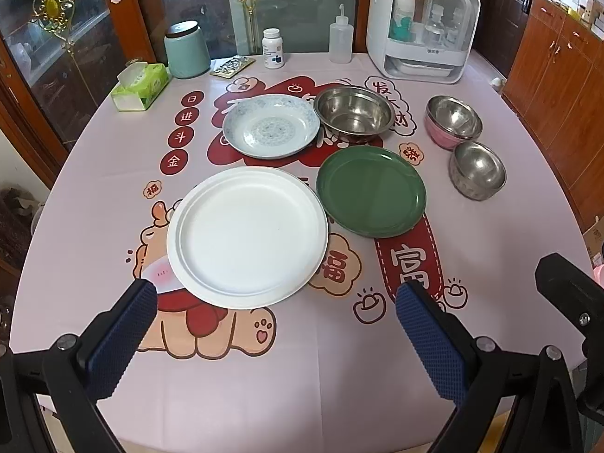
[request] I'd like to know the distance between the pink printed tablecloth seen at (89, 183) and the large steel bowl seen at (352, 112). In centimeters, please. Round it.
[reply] The distance from the pink printed tablecloth seen at (89, 183) to the large steel bowl seen at (352, 112) is 55 cm.
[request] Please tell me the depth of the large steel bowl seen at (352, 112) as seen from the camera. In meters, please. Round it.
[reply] The large steel bowl seen at (352, 112) is at a depth of 0.53 m.
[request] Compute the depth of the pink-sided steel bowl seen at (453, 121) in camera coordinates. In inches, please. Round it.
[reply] In this image, the depth of the pink-sided steel bowl seen at (453, 121) is roughly 19 in.
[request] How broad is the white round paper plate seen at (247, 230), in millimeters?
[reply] The white round paper plate seen at (247, 230) is approximately 229 mm in width.
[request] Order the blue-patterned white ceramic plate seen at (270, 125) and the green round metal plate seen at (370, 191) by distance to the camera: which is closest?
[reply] Of the blue-patterned white ceramic plate seen at (270, 125) and the green round metal plate seen at (370, 191), the camera is closer to the green round metal plate.
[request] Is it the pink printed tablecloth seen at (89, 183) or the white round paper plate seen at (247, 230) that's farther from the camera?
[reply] Comparing the pink printed tablecloth seen at (89, 183) with the white round paper plate seen at (247, 230), the object at greater depth is the pink printed tablecloth.
